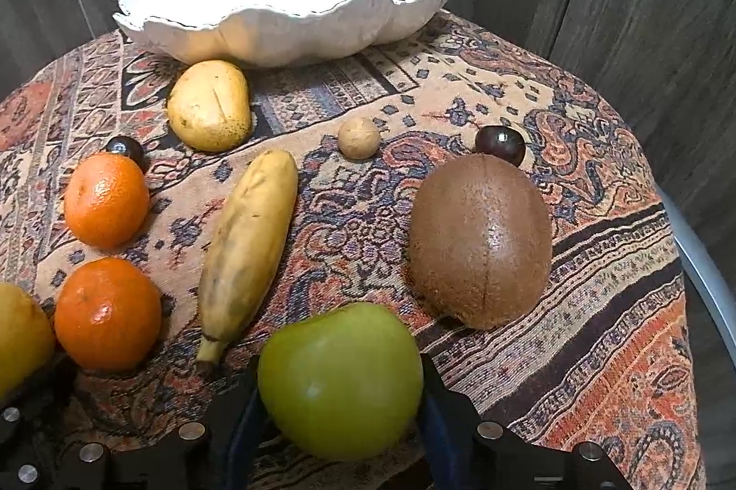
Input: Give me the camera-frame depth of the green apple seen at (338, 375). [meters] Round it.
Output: 0.08 m
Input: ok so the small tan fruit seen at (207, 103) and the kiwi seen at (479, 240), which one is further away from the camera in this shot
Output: The small tan fruit
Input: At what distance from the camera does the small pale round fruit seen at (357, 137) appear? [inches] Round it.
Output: 6 in
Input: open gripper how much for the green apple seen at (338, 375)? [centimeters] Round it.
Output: 4 cm
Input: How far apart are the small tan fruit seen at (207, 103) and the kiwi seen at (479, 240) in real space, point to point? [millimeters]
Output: 152 mm
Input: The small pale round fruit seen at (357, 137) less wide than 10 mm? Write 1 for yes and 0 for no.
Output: 0
